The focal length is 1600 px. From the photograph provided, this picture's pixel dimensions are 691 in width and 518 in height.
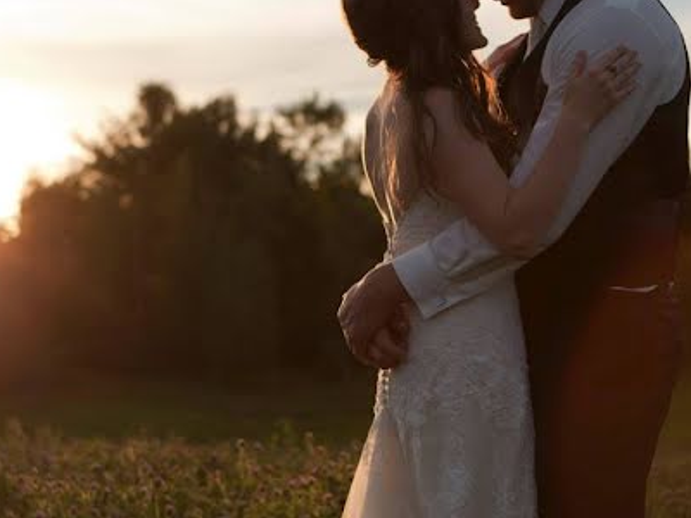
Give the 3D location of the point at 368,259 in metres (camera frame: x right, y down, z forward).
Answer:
(0.65, 0.03, 44.44)

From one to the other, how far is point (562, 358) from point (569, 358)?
0.02 m

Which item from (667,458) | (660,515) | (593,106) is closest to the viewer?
(593,106)

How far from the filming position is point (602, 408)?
426cm

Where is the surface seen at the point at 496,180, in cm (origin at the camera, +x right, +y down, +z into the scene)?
(40, -21, 421)

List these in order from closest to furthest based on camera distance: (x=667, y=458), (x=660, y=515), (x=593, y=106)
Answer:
(x=593, y=106) → (x=660, y=515) → (x=667, y=458)

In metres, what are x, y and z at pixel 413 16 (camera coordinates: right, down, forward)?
(0.18, -0.64, 4.28)

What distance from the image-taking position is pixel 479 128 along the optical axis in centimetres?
427

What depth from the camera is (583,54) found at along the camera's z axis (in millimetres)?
4156

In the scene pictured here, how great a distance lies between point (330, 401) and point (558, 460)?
33967 millimetres

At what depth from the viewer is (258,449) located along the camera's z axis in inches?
381

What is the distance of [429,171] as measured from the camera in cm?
431

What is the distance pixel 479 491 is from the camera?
14.6 feet

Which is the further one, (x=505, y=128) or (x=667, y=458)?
(x=667, y=458)

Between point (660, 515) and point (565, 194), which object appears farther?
point (660, 515)

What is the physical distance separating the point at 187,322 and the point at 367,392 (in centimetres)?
585

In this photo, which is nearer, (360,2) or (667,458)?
(360,2)

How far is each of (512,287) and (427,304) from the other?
25 cm

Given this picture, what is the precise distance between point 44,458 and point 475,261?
221 inches

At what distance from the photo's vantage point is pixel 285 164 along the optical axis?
183ft

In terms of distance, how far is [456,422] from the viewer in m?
4.44

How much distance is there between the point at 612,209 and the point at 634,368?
1.41 ft

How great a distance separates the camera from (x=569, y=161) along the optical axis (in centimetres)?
414
